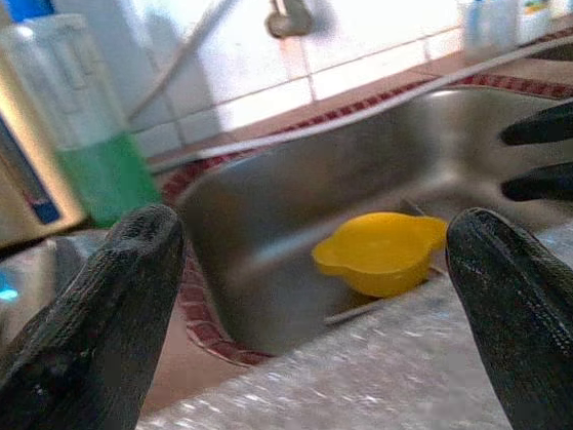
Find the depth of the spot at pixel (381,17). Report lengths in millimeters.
551 millimeters
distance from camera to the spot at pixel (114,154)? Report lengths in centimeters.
33 centimeters
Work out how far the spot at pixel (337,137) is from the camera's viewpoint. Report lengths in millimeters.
488 millimeters
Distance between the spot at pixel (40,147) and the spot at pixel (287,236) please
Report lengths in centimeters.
28 centimeters
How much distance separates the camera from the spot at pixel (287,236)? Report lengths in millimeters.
503 millimeters
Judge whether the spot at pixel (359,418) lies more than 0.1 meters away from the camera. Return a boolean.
True
